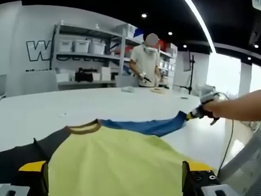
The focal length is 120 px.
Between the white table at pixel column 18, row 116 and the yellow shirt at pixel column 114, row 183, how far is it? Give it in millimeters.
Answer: 512
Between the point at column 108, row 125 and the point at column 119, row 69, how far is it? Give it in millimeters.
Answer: 2381
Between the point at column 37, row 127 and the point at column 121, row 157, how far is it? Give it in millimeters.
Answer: 317
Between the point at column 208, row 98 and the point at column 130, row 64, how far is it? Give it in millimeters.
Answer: 1508
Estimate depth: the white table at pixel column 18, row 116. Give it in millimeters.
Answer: 355
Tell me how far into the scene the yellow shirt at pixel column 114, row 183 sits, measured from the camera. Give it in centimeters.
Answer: 18.5
